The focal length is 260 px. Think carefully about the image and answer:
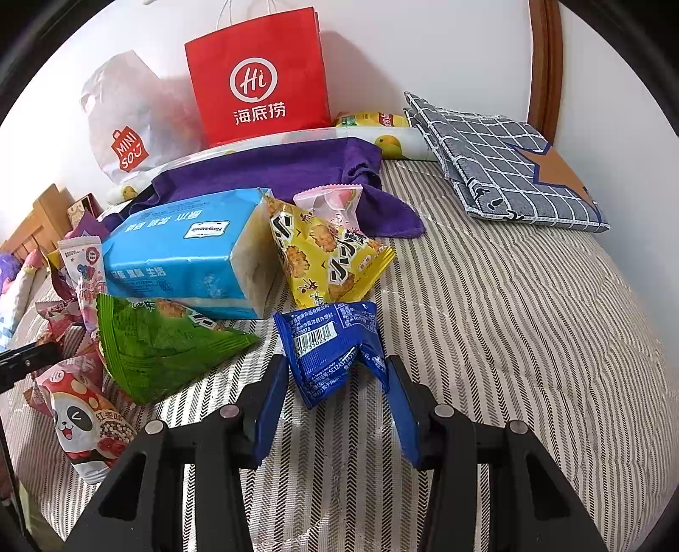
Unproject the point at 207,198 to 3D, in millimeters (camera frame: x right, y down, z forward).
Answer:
(-96, -73, 169)

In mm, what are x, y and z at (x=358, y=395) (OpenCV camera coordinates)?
(12, 50, 125)

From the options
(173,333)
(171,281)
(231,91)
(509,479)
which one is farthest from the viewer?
(231,91)

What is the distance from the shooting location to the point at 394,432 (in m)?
0.11

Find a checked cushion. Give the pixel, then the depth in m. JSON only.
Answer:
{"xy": [509, 170], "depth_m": 0.254}

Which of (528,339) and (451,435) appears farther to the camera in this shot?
(528,339)

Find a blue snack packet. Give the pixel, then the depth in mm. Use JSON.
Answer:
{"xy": [327, 340], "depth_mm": 114}

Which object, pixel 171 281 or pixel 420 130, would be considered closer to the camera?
pixel 171 281

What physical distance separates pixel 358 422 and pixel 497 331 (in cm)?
10.4

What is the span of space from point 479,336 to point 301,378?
111mm

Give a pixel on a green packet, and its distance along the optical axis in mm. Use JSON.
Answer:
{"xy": [161, 344], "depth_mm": 105}

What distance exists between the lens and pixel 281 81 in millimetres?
303

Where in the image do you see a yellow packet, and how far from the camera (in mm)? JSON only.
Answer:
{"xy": [331, 259], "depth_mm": 143}

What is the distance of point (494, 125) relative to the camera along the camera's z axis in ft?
1.09

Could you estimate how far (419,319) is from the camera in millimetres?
156

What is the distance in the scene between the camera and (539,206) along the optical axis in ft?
0.68

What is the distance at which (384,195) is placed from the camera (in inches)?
8.16

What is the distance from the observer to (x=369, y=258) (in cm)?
15.7

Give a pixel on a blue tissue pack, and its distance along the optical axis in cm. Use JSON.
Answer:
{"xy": [183, 251], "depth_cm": 12.6}

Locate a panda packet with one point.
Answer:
(81,421)

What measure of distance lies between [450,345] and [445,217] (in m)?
0.15

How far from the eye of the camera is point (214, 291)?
0.457 feet

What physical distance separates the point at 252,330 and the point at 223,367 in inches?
1.23
